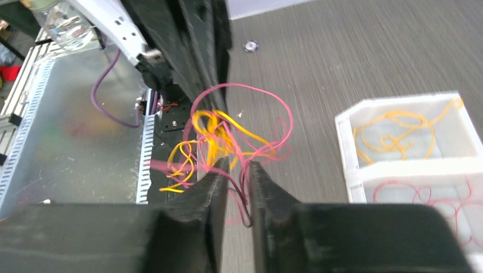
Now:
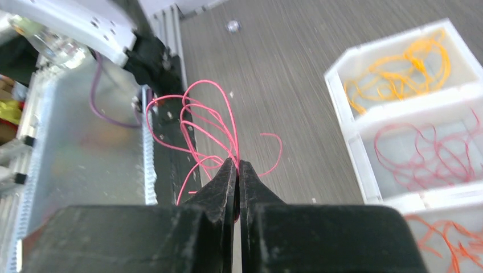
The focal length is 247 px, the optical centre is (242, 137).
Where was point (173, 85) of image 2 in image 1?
[181, 94]
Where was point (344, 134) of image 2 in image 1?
[347, 180]
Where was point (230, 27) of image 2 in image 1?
[248, 48]
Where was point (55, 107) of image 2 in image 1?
[50, 89]
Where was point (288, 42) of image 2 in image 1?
[303, 75]
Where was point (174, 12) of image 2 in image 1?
hidden
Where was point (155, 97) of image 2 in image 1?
[161, 101]
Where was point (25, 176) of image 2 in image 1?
[5, 157]
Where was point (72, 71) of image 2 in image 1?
[75, 54]
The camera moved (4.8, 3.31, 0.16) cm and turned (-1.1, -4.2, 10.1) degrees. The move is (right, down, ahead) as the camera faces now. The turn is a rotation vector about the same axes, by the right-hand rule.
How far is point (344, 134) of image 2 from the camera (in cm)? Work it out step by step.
Same point in image 1: (347, 180)
Lens distortion: small
Corrected for the turn = (347, 180) rotated by (1.1, 4.2, -10.1) degrees = (375, 155)
Parallax in x = 375 - 344 = 31 px
Pixels from centre = 375 - 242 = 133 px
Depth = (focal length * move right - pixels from centre * move ahead) / parallax = (247 * 4.8 - 133 * 0.16) / 31 = (1185.6 - 21.28) / 31 = 1164.32 / 31 = 37.6 cm
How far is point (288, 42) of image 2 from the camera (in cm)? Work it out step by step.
Same point in image 1: (303, 75)
Lens distortion: small
Corrected for the turn = (303, 75) rotated by (1.1, 4.2, -10.1) degrees = (310, 57)
Parallax in x = 310 - 288 = 22 px
Pixels from centre = 310 - 242 = 68 px
Depth = (focal length * move right - pixels from centre * move ahead) / parallax = (247 * 4.8 - 68 * 0.16) / 22 = (1185.6 - 10.88) / 22 = 1174.72 / 22 = 53.4 cm
